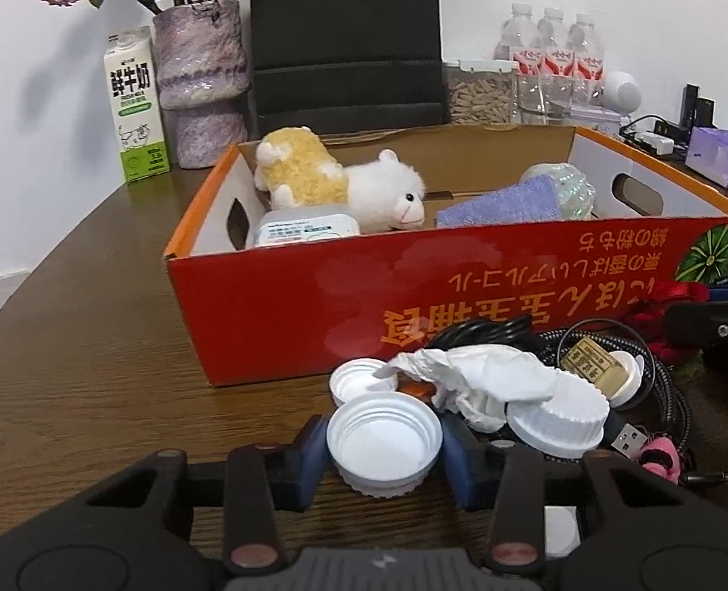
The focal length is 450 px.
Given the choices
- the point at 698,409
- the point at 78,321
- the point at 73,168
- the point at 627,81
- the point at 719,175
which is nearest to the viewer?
the point at 698,409

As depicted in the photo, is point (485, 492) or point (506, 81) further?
point (506, 81)

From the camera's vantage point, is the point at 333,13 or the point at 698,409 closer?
the point at 698,409

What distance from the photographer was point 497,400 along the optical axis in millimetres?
146

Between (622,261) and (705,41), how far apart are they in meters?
0.867

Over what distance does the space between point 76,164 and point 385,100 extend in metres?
0.558

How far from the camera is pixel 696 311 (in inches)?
6.40

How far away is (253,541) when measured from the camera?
62 mm

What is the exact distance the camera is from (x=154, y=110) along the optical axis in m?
0.559

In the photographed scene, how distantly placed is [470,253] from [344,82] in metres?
0.463

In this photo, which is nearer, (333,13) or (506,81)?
(333,13)

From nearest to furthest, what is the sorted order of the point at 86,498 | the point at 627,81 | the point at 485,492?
the point at 86,498 → the point at 485,492 → the point at 627,81

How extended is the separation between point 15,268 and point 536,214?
986 mm

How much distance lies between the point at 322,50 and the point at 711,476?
600 millimetres

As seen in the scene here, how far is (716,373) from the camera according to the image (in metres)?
0.187

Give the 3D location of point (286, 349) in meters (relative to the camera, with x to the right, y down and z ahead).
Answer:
(-0.035, 0.024, 0.199)

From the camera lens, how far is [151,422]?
19.3cm

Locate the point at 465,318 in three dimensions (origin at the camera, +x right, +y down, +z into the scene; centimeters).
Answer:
(4.7, 1.0, 20.3)

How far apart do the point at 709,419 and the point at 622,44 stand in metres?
0.764

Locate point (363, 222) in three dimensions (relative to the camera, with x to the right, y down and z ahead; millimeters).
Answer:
(-1, -53, 320)

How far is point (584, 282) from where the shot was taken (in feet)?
0.663

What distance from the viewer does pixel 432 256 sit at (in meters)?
0.182

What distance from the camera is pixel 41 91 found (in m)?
0.581
